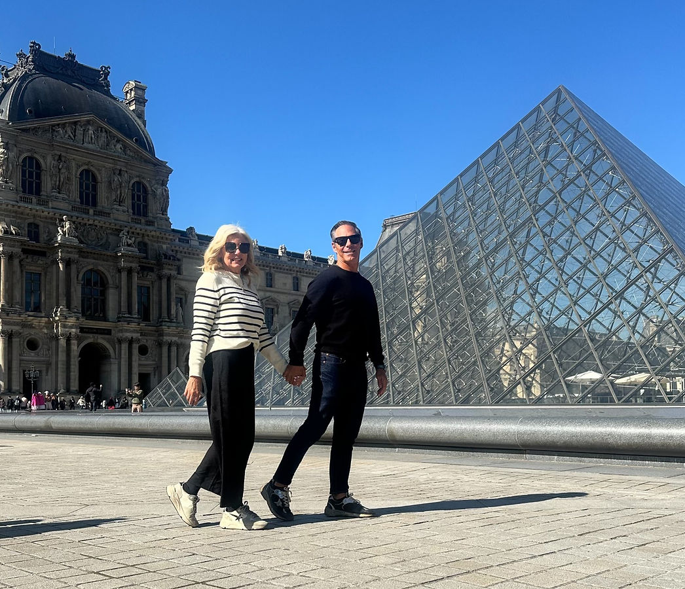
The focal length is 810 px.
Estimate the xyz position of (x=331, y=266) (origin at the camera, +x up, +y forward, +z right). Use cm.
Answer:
(19, 550, -7)

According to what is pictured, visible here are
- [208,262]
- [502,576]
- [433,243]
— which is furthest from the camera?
[433,243]

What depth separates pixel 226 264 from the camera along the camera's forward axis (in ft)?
16.6

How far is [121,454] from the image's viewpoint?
36.5 feet

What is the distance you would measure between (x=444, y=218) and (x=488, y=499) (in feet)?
52.8

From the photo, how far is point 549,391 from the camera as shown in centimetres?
1445

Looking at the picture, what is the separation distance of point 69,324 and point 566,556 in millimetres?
50771

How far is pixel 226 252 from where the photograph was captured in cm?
503

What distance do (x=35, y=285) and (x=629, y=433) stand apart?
1912 inches

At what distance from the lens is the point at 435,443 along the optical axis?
959 centimetres

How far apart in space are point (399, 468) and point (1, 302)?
1793 inches

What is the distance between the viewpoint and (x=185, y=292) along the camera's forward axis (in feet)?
206

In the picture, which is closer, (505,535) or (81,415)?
(505,535)

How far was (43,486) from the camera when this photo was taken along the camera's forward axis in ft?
23.4

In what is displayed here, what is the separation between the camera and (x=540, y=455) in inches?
346

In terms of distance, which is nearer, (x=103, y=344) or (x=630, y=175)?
(x=630, y=175)

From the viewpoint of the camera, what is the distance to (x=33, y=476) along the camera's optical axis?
8.12 metres

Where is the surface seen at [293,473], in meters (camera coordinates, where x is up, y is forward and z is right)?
(-1.10, 4.97, -0.30)

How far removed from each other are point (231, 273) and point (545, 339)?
11478mm

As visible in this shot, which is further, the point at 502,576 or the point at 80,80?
the point at 80,80

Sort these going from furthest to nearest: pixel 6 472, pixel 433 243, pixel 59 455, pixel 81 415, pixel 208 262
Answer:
1. pixel 433 243
2. pixel 81 415
3. pixel 59 455
4. pixel 6 472
5. pixel 208 262

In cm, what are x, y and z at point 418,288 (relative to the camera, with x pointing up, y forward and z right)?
(13, 1936, 182)

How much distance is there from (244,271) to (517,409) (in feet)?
31.7
